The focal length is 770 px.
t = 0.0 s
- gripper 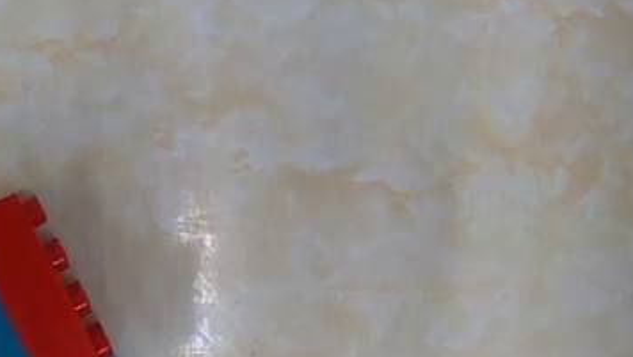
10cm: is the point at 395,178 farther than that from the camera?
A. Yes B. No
A.
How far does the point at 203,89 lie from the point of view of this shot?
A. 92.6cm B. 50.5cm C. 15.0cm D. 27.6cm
D.
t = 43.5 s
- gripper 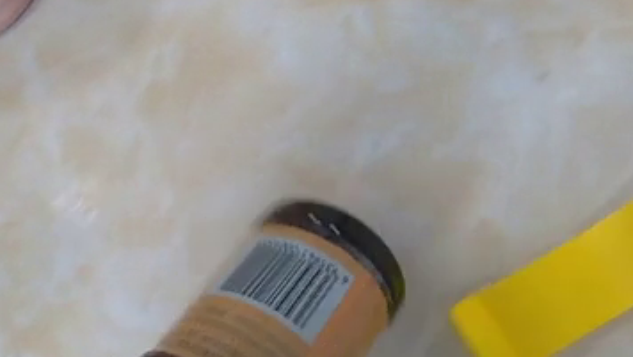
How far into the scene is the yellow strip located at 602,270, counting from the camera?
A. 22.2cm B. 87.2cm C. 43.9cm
A.
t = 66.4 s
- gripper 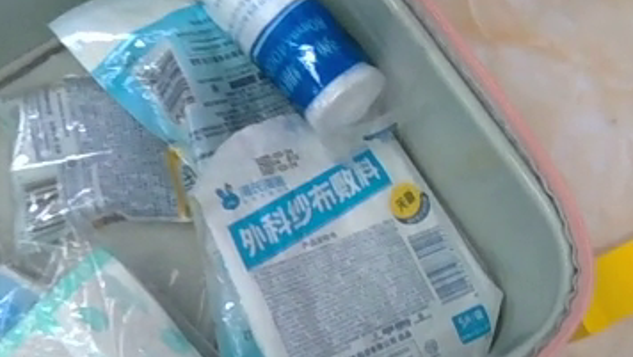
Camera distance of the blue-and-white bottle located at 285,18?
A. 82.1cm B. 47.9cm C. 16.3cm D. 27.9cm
D.
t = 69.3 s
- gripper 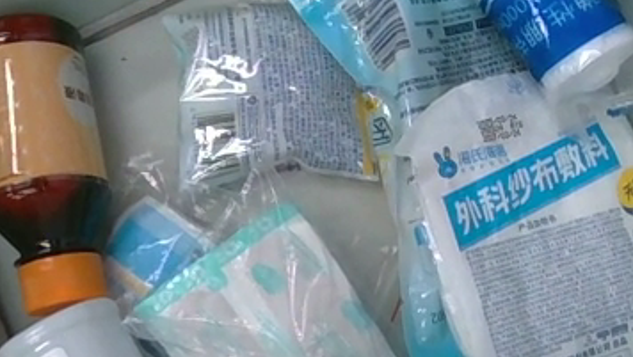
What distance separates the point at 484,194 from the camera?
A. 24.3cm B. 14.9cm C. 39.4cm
A.
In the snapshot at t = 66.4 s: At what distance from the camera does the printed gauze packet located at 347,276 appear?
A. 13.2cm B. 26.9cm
B.
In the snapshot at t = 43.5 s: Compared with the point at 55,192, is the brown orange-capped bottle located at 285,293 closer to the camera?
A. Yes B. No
A.
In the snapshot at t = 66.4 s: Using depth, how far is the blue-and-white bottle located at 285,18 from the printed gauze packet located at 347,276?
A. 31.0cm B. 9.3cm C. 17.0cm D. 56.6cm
B.
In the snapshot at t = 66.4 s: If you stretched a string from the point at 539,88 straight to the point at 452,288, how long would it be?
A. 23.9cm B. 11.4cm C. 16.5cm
B.
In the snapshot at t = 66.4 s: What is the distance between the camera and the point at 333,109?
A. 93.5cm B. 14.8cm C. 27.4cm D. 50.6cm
C.
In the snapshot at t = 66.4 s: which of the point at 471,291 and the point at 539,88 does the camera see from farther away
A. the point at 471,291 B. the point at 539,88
B.
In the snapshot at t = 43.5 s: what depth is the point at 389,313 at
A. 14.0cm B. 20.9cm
B.
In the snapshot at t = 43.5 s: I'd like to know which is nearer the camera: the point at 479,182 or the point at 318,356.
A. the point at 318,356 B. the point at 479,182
A.
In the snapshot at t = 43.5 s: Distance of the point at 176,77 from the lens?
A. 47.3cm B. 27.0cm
B.
